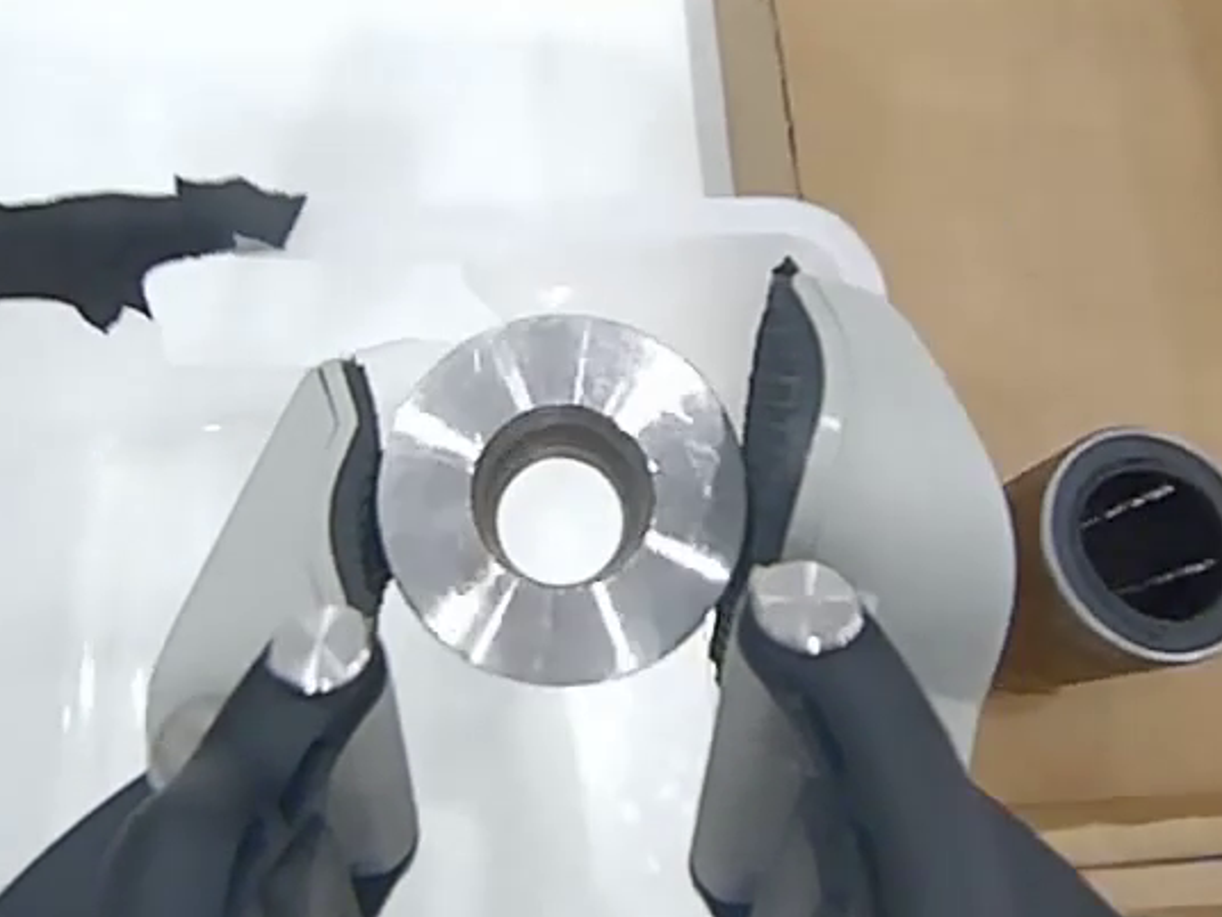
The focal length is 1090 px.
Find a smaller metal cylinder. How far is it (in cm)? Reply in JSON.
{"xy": [1141, 560], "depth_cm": 24.5}
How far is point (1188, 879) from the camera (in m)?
0.21
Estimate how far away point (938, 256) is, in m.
0.33
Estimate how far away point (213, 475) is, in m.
0.29
